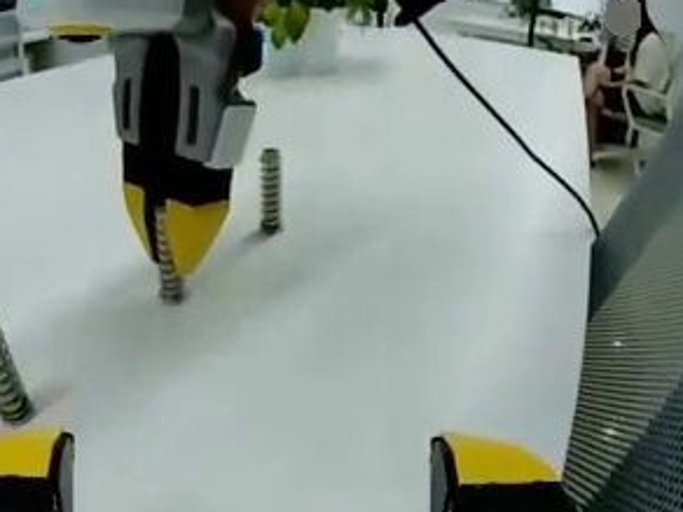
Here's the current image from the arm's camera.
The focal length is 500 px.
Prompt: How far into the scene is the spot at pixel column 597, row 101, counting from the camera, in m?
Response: 2.923 meters.

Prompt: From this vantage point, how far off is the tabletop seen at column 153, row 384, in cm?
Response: 21.2 centimeters.

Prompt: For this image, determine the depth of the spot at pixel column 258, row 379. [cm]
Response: 22.2 centimeters.

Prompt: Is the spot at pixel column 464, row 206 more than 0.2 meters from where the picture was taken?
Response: Yep.

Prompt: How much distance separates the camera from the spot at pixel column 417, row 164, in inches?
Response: 18.9 inches.

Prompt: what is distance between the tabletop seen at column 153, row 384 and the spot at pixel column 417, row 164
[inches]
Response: 13.7 inches.

